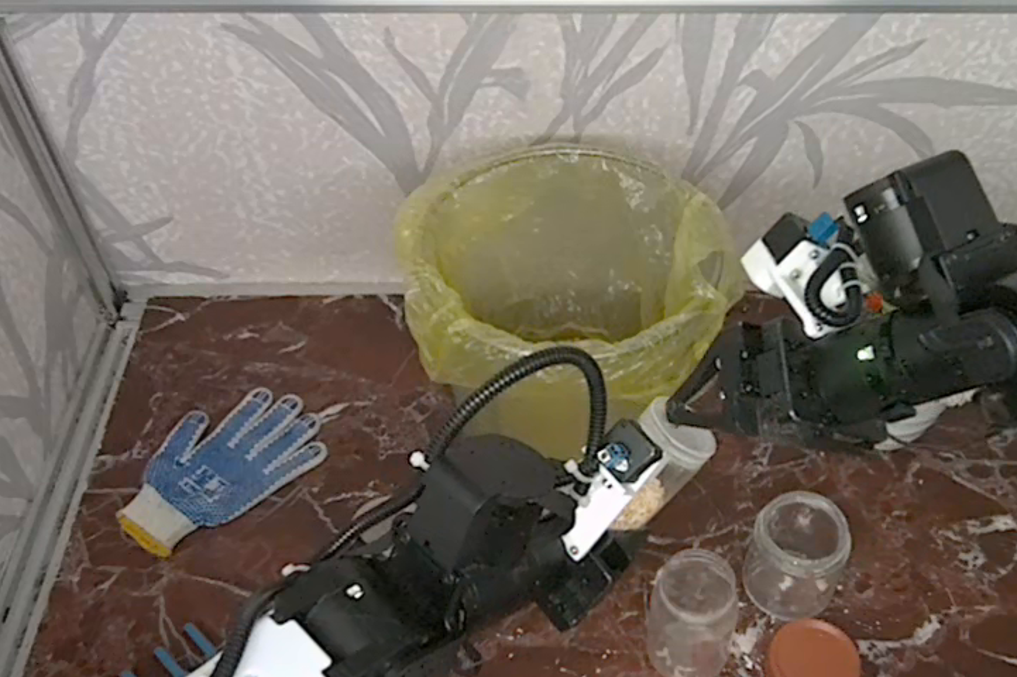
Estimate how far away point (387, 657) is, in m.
0.533
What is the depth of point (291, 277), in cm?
126.5
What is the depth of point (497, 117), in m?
1.094
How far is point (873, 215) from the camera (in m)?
0.562
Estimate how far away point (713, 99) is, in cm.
108.6
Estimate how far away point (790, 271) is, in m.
0.660
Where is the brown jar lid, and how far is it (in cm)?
(811, 667), 92.1 cm
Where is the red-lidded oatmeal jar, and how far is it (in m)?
(690, 607), 0.843 m
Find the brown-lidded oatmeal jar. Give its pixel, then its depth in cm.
(793, 560), 88.8 cm
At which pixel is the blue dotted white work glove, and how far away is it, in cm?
(198, 481), 105.9 cm
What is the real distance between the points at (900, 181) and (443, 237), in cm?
46.1
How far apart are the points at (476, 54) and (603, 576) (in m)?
0.600
